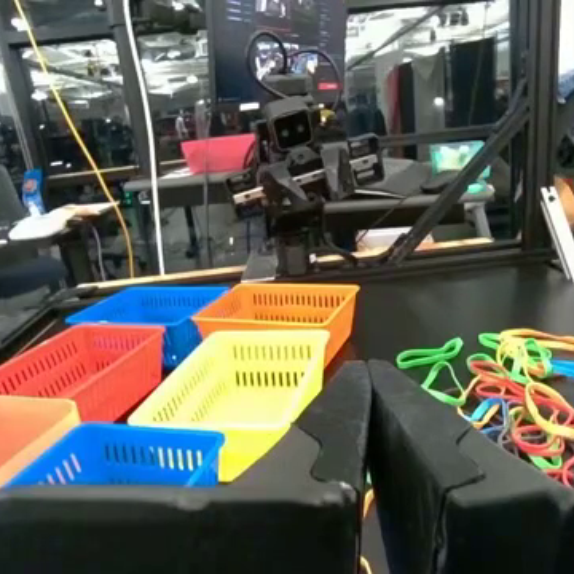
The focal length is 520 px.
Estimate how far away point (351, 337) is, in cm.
57.4
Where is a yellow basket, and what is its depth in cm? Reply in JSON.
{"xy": [241, 388], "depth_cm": 48.2}
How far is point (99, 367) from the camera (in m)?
0.542
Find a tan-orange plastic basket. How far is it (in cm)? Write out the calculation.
Location: (259, 305)
Edge pixels: (216, 300), (351, 327)
Span in pixels = sqrt((351 - 216)^2 + (327 - 300)^2) = 138 px
Real span ≈ 15.6 cm
Depth = focal length * real span / span in pixels = 520 * 15.6 / 138 = 58.8 cm
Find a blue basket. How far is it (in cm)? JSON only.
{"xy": [142, 305], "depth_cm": 65.3}
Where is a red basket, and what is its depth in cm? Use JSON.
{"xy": [96, 349], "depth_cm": 53.9}
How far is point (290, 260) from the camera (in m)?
0.752
